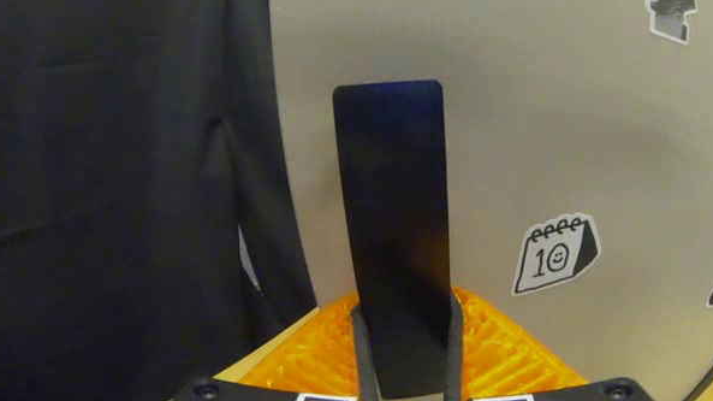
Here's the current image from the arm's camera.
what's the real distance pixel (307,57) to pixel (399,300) 9.0 centimeters
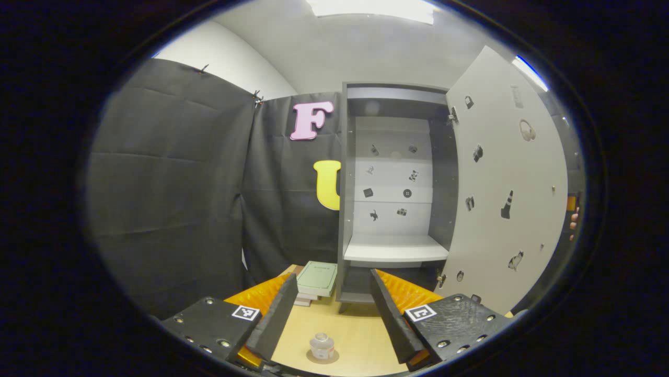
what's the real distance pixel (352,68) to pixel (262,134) 208.3 centimeters
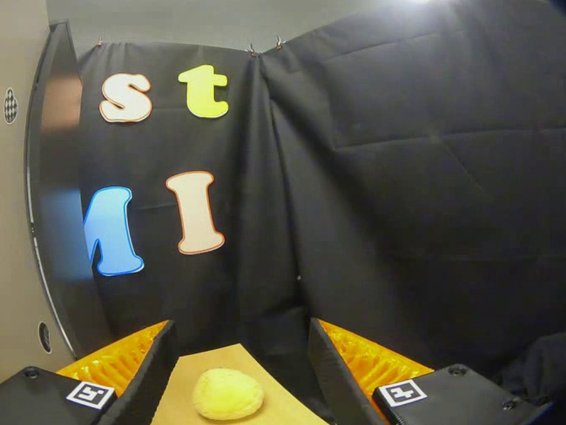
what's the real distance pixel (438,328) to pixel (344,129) 72.6 centimeters
